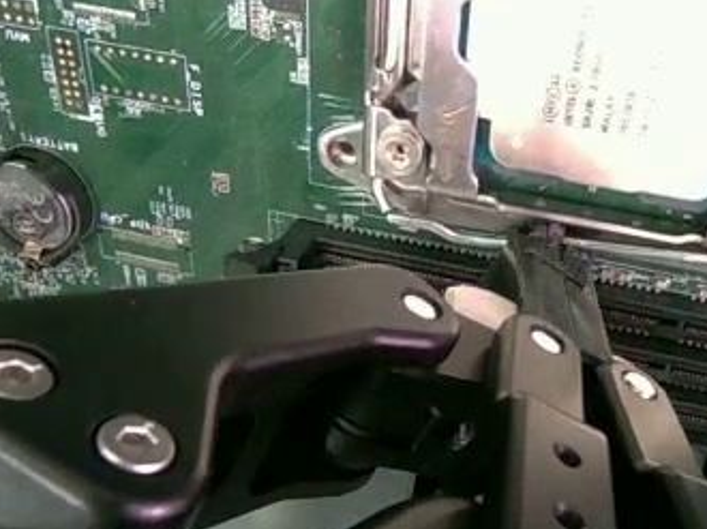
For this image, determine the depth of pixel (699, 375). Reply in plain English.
15.6 centimeters, roughly.
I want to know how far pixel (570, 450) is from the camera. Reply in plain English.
9.1 centimeters.
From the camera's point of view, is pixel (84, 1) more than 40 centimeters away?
No
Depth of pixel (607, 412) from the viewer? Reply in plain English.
I'd say 11.3 centimeters.
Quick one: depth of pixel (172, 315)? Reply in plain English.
Roughly 9.2 centimeters from the viewpoint.
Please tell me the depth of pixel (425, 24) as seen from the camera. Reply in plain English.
Pixel (425, 24) sits about 13.7 centimeters away.
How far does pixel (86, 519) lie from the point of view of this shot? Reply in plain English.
It's 6.8 centimeters away.
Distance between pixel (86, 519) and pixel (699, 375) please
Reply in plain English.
About 12.4 centimeters, straight-line.
